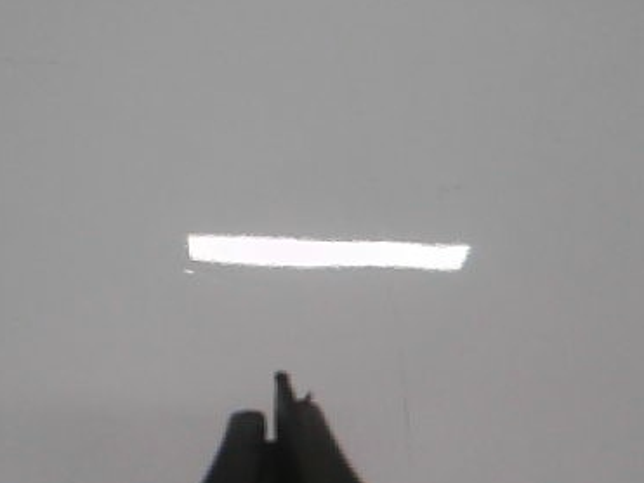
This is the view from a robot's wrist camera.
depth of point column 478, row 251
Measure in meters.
around 0.375 m

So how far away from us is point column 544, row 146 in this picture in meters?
around 0.383 m

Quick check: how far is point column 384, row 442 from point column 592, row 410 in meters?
around 0.089 m

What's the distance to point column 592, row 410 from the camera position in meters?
around 0.373 m

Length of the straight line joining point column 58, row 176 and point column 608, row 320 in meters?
around 0.245 m

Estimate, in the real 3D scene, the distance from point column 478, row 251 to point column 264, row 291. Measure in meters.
around 0.094 m

